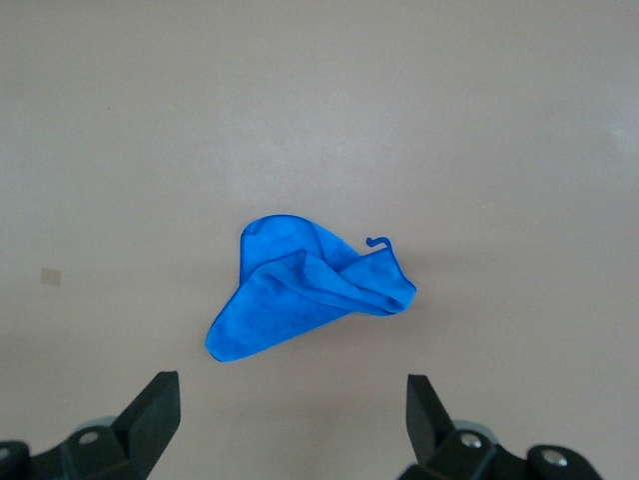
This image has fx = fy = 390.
depth of the spot at pixel (297, 375)
(a) 91 cm
(b) 58 cm
(b)
depth from camera for the spot at pixel (486, 282)
(a) 57 cm
(b) 83 cm
(a)
Find the distance between the spot at pixel (201, 151) and the camera.
(a) 55 cm
(b) 33 cm
(a)
The spot at pixel (542, 383) is less than 40 cm from camera, true?
(a) Yes
(b) No
(b)
How far off is the spot at pixel (203, 148) from whoever took this picture?
(a) 30 cm
(b) 185 cm
(c) 101 cm
(d) 55 cm
(d)
If you measured straight from the spot at pixel (203, 148) to the spot at pixel (48, 221) with a ruler, what would you get?
(a) 12 cm
(b) 25 cm
(c) 5 cm
(b)
